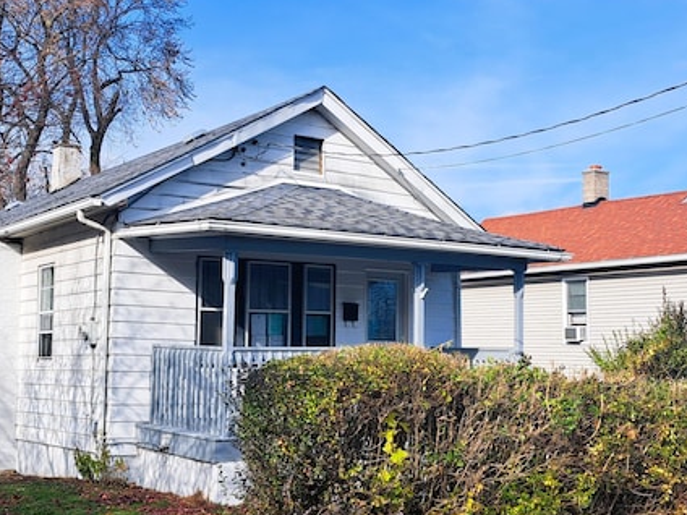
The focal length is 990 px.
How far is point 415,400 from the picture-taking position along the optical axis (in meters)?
6.46

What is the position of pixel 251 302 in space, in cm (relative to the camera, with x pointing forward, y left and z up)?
(1422, 132, -64)

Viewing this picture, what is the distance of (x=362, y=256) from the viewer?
1368 cm

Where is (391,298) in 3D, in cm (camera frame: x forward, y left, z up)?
(1616, -78, -68)

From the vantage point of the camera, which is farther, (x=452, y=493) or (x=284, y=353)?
(x=284, y=353)

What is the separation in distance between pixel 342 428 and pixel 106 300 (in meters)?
7.59

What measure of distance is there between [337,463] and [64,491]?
640cm

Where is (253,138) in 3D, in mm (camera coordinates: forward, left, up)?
(14937, 1361, 1801)

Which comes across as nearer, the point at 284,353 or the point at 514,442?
the point at 514,442

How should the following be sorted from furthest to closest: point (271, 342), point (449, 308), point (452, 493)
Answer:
point (449, 308) > point (271, 342) > point (452, 493)

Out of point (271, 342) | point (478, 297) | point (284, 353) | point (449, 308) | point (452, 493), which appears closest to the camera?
point (452, 493)

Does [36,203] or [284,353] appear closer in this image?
[284,353]

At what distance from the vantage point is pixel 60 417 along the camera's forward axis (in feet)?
46.9

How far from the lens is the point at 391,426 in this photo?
6.36 metres

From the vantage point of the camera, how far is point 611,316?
2290cm

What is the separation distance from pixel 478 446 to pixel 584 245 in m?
18.6

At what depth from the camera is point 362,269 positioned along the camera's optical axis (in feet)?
51.0

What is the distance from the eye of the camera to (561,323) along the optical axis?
24.0 metres

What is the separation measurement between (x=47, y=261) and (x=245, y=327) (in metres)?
3.49

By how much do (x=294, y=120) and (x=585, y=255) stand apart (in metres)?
10.7

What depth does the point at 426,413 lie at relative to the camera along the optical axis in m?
6.54

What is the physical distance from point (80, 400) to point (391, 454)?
8.45 meters

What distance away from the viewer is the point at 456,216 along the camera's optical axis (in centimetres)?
1691
